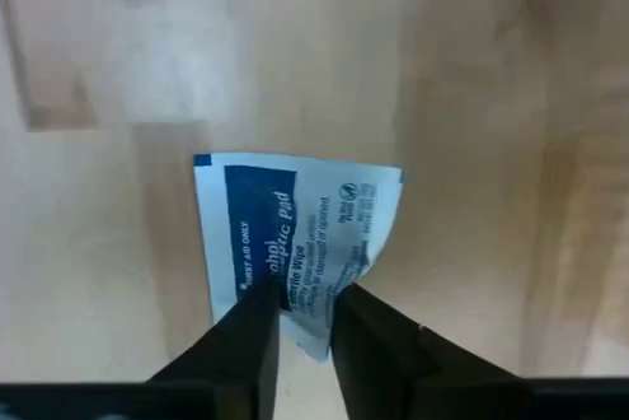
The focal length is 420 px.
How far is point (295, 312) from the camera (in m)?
0.104
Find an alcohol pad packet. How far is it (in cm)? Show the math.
Location: (297, 211)
Edges: (205, 246), (371, 265)
Span in pixels = sqrt((371 - 205)**2 + (265 - 246)**2) = 167 px
Physical span ~ 4.2 cm
Distance from the camera = focal length * physical span / span in pixels = 420 * 4.2 / 167 = 10.6 cm
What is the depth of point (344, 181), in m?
0.092
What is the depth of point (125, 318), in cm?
11.7
